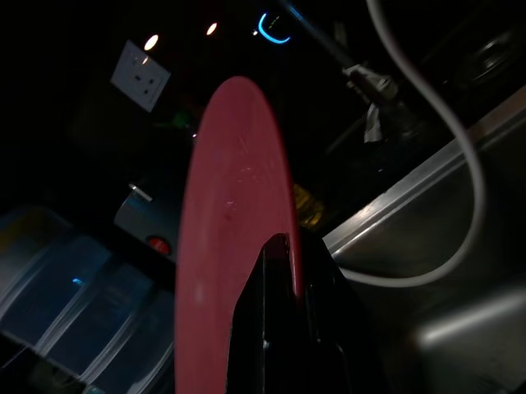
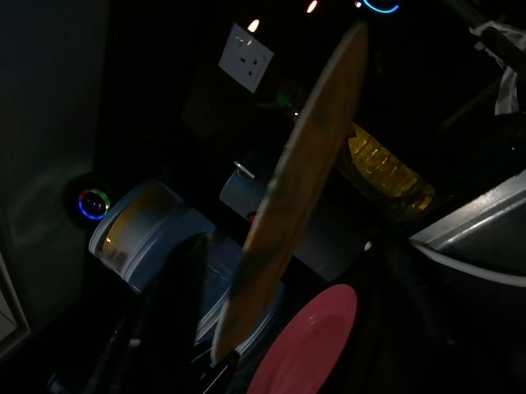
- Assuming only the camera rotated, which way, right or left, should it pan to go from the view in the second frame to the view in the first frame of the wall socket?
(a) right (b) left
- a
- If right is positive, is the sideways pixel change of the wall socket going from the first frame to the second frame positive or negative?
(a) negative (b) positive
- b
